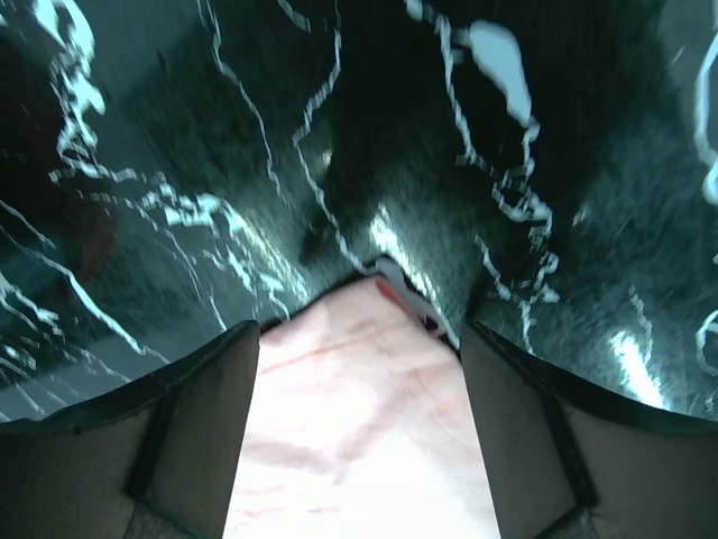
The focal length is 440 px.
Distance from the fingertips to the cloth at (360, 448): 9.2 cm.
